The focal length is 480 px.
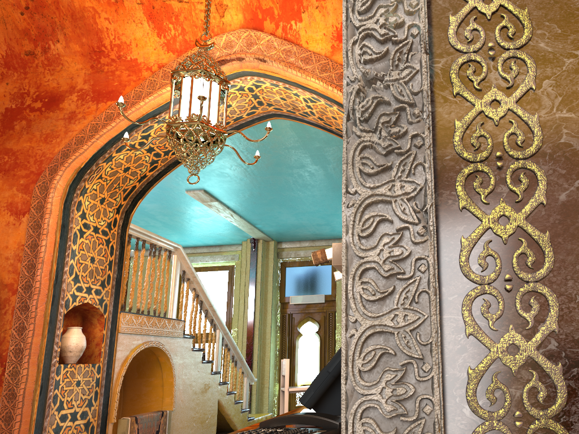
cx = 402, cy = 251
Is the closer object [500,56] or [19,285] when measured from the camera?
[500,56]

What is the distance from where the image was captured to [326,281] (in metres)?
12.7

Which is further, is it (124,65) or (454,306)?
(124,65)

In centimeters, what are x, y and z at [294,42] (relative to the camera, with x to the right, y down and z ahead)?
(-120, -220, 506)

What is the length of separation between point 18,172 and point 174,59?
1.99 metres

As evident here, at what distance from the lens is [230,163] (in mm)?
7728

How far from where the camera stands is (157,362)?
691 centimetres

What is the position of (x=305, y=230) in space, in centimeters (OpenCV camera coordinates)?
(-247, -51, 1183)

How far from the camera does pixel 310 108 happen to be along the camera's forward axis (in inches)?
222

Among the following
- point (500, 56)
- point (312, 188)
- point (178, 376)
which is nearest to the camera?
point (500, 56)

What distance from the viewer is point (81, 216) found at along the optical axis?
5.25 meters

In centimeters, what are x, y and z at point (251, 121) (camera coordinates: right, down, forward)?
(-200, -166, 615)

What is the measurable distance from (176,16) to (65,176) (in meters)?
2.00

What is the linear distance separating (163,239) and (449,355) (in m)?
6.67

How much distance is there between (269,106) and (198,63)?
2.05 m

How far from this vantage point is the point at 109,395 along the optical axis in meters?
5.59

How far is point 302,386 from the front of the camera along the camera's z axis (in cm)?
655

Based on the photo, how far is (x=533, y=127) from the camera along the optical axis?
1.35 meters

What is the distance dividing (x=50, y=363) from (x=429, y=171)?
16.9 ft

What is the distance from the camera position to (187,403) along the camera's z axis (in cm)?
732

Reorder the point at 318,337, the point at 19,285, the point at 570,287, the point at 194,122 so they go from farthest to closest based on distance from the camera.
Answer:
the point at 318,337 → the point at 19,285 → the point at 194,122 → the point at 570,287

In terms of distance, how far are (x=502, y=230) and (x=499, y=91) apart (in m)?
0.41

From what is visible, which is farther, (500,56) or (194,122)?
(194,122)
